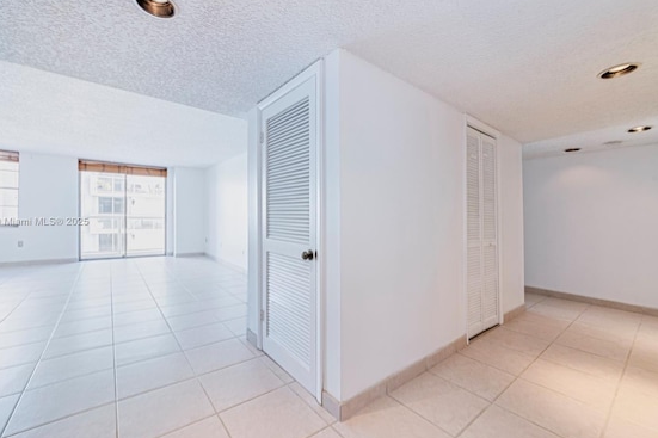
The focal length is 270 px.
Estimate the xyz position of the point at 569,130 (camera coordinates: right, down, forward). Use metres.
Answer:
(2.76, -1.02, 3.32)

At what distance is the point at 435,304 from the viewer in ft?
7.87

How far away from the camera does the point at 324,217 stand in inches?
70.8

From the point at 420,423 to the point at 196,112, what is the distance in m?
4.08

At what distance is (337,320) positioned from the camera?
172 centimetres

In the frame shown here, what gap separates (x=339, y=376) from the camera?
5.59 feet

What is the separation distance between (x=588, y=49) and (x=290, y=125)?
1.94 m

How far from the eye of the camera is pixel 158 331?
285 centimetres

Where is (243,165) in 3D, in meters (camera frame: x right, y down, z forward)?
(-1.96, -1.20, 6.12)

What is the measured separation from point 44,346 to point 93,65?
8.41ft

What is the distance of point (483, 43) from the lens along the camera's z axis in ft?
5.56

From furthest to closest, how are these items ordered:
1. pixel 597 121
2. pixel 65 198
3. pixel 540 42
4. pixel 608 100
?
pixel 65 198 → pixel 597 121 → pixel 608 100 → pixel 540 42

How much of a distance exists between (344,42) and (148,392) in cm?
267

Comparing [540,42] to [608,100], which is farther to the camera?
[608,100]

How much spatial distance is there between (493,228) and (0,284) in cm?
767

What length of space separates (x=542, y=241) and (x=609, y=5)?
426 centimetres

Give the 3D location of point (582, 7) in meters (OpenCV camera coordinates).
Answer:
(1.25, -1.04, 1.43)

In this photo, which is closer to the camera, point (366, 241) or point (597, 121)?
point (366, 241)

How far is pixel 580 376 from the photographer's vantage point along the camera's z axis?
7.42ft

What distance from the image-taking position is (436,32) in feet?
5.24

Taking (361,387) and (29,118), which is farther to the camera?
(29,118)

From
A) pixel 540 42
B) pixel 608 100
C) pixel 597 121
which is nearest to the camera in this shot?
pixel 540 42

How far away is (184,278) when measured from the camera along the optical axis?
17.2 ft
